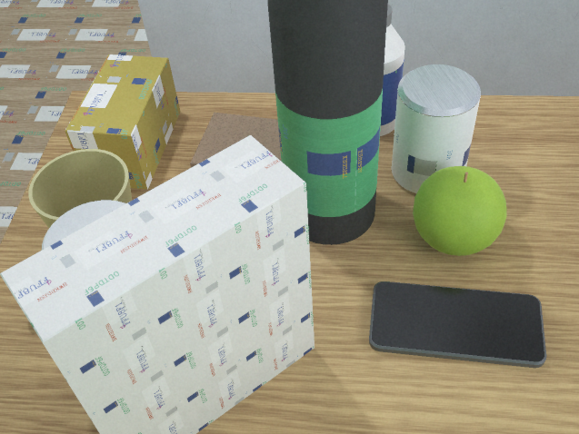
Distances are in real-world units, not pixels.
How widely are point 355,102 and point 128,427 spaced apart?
287 mm

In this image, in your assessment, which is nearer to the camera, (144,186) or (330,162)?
(330,162)

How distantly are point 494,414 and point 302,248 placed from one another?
8.19 inches

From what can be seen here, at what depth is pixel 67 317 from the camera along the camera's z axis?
14.35 inches

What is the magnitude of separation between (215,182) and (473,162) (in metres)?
0.368

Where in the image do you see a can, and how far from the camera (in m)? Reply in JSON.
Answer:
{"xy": [433, 123], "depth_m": 0.604}

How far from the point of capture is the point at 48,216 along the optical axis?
0.557 m

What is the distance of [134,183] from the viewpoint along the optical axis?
702 mm

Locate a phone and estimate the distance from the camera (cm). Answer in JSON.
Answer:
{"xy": [457, 324], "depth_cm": 57.0}

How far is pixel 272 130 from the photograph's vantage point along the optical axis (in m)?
0.713

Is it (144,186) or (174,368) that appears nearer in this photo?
(174,368)

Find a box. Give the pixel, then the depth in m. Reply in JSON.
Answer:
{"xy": [128, 113], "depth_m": 0.671}

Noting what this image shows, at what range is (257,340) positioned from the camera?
1.646 feet

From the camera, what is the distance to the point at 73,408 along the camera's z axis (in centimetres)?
54.7

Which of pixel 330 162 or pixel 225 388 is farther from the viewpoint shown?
pixel 330 162

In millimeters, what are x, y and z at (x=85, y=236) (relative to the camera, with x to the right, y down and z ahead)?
(-120, 12, 402)

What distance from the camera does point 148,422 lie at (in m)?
0.471

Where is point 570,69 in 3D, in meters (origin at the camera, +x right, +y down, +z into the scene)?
(0.459, -0.241, 1.117)

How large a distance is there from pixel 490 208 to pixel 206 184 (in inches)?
10.63

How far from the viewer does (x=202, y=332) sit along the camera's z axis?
0.447 m
